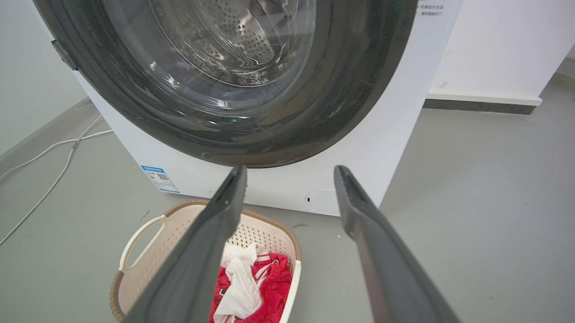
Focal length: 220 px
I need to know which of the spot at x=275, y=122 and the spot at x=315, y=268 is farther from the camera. The spot at x=315, y=268.
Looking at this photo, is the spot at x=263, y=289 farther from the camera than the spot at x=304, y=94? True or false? True.
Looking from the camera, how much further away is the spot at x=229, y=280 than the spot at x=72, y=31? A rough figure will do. 139 millimeters.
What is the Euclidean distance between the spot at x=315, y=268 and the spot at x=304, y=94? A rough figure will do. 399 millimeters.
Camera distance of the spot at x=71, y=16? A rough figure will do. 305 millimeters.
